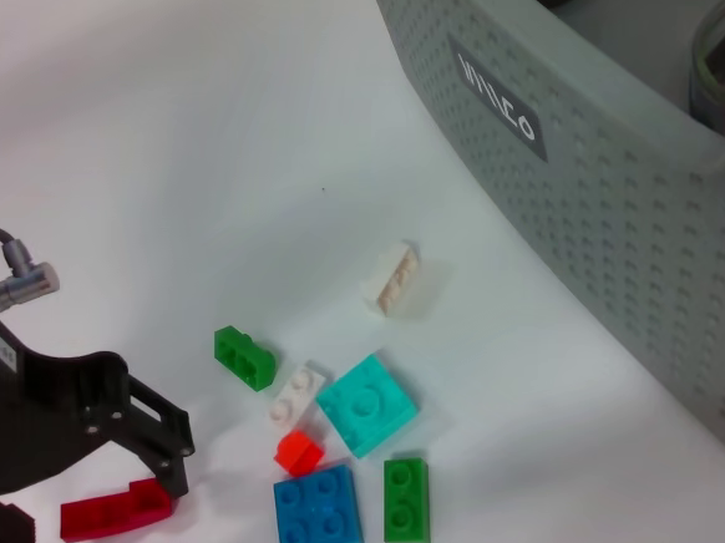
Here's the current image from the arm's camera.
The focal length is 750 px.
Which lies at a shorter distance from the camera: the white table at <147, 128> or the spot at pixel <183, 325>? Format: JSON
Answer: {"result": "spot at pixel <183, 325>"}
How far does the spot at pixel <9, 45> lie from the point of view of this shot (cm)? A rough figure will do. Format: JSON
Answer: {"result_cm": 56}
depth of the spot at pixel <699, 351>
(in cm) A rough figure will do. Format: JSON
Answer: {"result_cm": 23}
